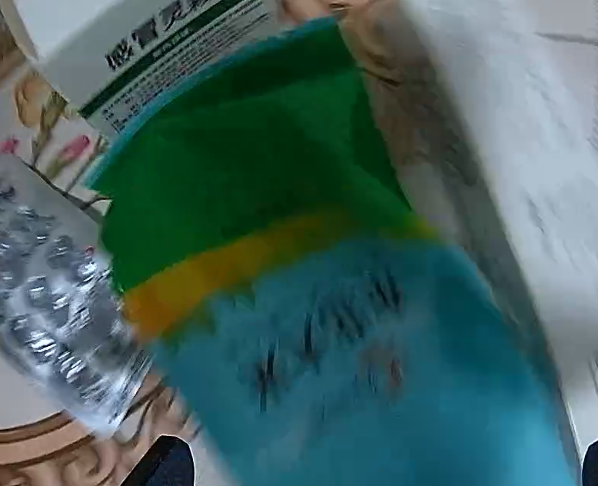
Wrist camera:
Q1. Tell me the distance from the camera to the spot at (x=596, y=31).
a. 38.8 cm b. 21.1 cm
A1. b.

Q2. Work out how far the spot at (x=35, y=373) is from the camera's viewpoint.
a. 5.5 cm b. 3.3 cm c. 9.1 cm d. 15.2 cm
A2. d.

Q3. Depth estimate for the spot at (x=78, y=460), please.
a. 15.5 cm b. 9.6 cm
A3. a.

